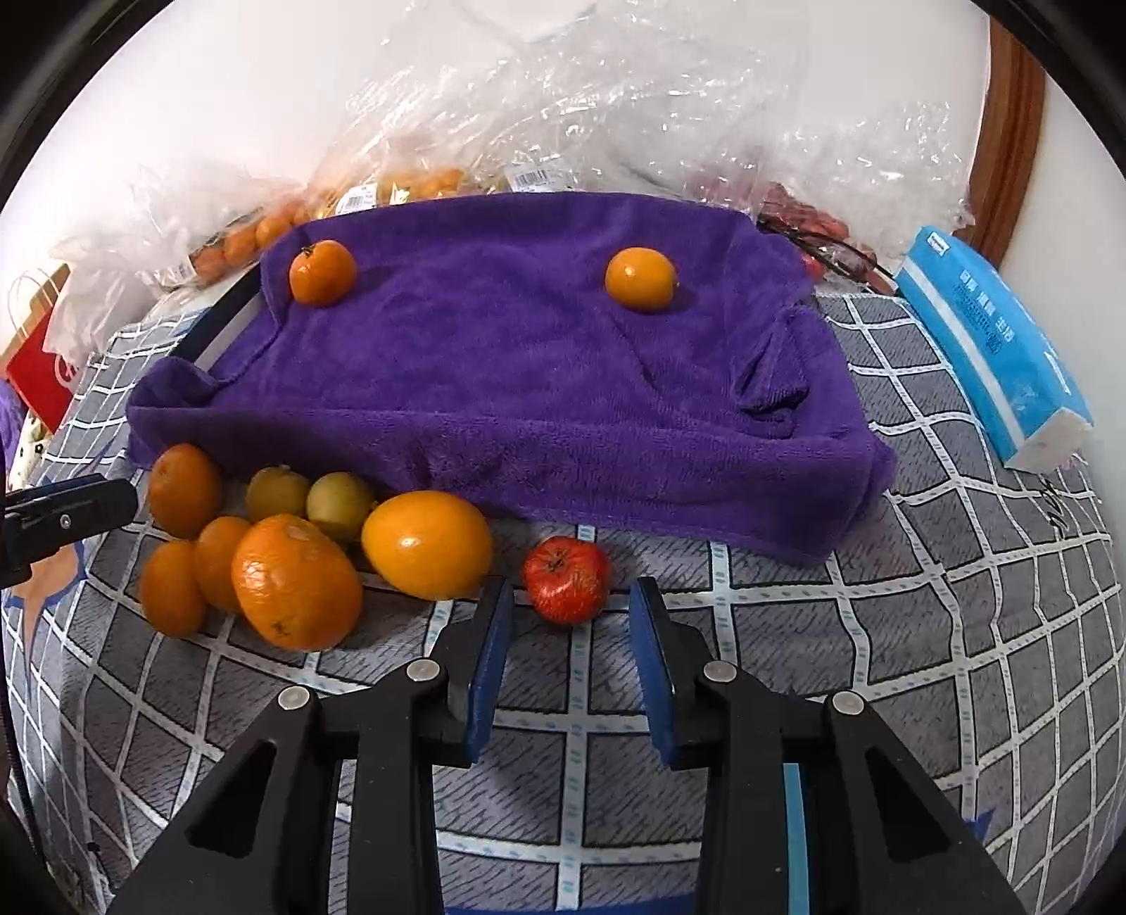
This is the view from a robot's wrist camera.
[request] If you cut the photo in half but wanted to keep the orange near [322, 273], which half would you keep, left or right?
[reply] Left.
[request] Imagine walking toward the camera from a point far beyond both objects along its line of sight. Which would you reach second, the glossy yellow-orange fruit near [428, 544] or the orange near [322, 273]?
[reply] The glossy yellow-orange fruit.
